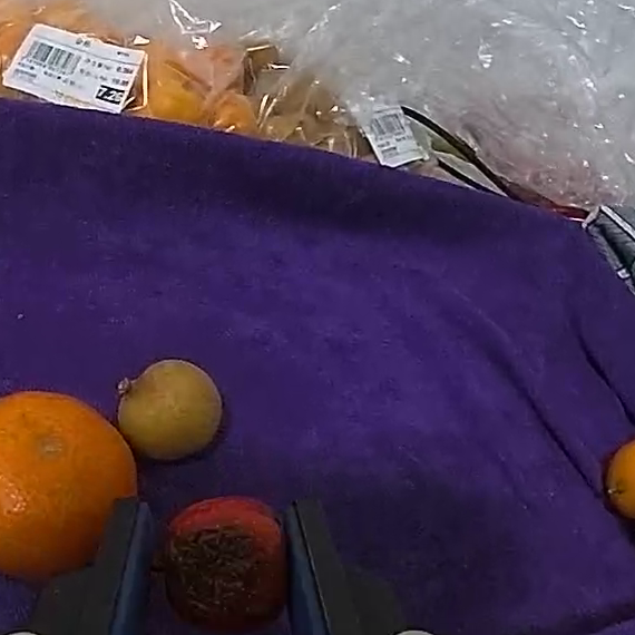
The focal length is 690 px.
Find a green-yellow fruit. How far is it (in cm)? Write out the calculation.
Position in the image: (167, 418)
Endpoints: (145, 371), (196, 452)
Span in pixels = √((196 − 145)² + (452 − 371)²) = 96 px
Real span ≈ 2.3 cm
Distance from the camera = focal length × real span / span in pixels = 690 × 2.3 / 96 = 16.5 cm
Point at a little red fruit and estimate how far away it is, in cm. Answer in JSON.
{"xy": [223, 558], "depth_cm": 10.9}
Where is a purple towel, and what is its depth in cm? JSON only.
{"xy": [427, 358], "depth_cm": 24.4}
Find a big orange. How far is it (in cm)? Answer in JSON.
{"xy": [37, 468], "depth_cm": 12.8}
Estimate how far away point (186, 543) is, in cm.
11.0
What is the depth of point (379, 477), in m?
0.193
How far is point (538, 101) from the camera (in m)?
0.405
